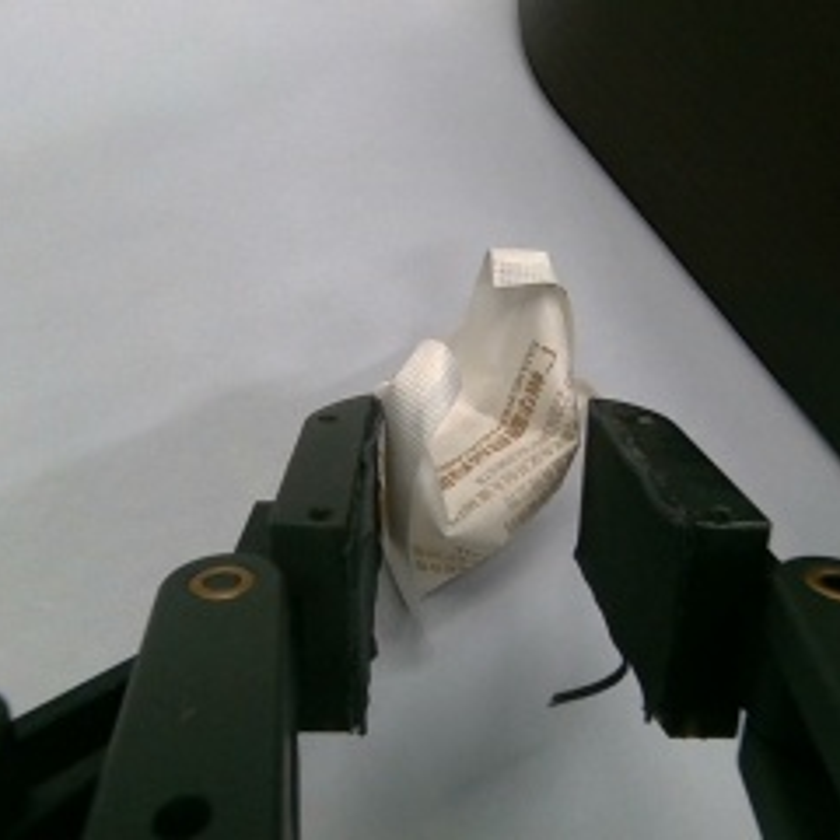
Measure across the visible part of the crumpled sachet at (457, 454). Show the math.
Actual size ≈ 3.8 cm
Edge pixels: (386, 547), (570, 309)
Size in the image = √((570 − 386)² + (547 − 309)²) = 301 px
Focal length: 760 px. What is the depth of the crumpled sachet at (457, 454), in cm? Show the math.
Depth = focal length × actual size / size in the image = 760 × 3.8 / 301 = 9.6 cm
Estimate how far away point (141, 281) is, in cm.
12.7
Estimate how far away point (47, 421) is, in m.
0.118
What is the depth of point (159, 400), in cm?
12.1
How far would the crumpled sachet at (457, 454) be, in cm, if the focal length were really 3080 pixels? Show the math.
Depth = focal length × actual size / size in the image = 3080 × 3.8 / 301 = 38.9 cm
